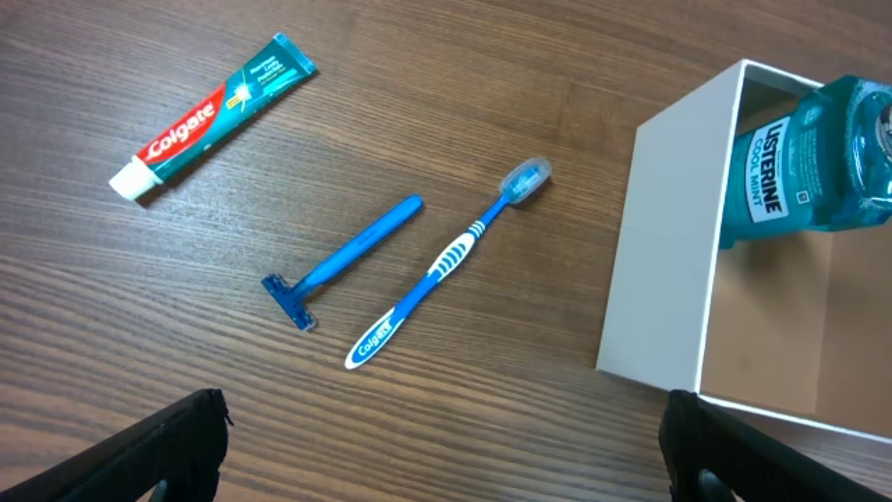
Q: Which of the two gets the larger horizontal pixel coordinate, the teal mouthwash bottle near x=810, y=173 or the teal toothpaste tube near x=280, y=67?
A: The teal mouthwash bottle
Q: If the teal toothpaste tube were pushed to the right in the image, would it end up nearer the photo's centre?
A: Yes
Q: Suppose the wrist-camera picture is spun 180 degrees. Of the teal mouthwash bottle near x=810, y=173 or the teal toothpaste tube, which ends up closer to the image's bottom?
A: The teal toothpaste tube
